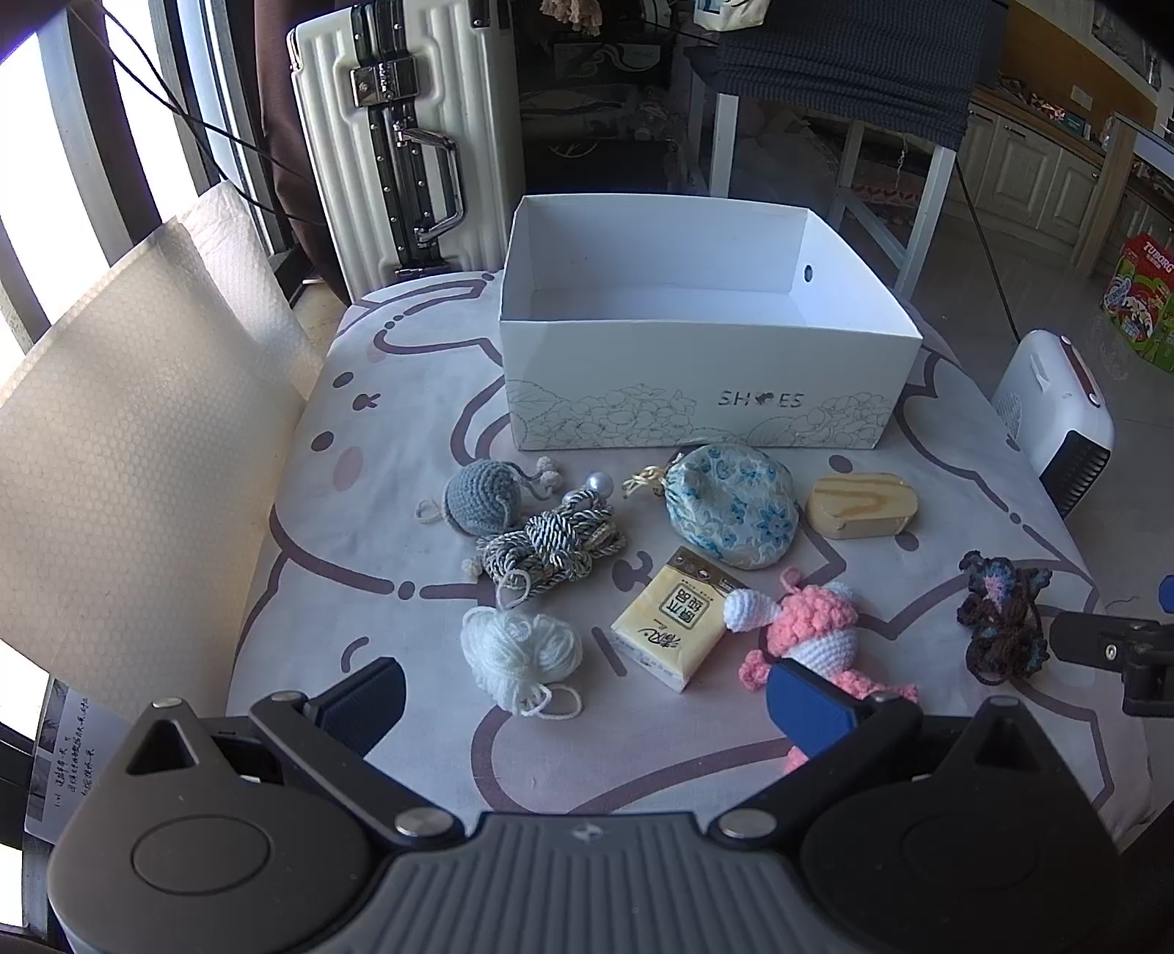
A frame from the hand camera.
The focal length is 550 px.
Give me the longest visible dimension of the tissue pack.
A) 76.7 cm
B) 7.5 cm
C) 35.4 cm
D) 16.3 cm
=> B)
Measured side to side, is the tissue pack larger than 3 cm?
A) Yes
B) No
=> A)
